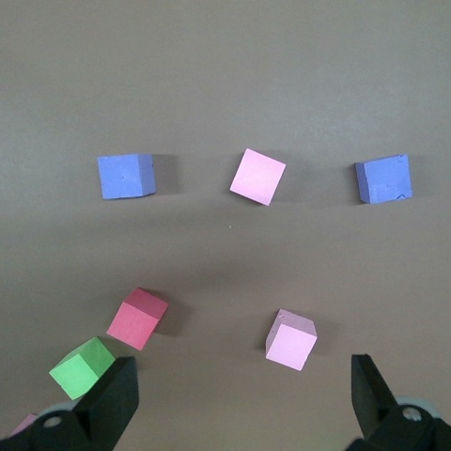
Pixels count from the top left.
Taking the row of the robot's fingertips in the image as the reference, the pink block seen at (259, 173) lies above it.
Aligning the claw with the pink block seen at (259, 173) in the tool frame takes 0.2 centimetres to the right and 9.4 centimetres up.
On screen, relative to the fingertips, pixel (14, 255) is higher.
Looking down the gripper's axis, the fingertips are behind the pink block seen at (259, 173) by 35.1 centimetres.
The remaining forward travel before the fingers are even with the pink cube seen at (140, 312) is 36.7 centimetres.
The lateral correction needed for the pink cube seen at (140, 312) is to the left.
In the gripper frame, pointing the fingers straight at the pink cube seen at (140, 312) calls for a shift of 17.7 centimetres to the left and 11.0 centimetres down.
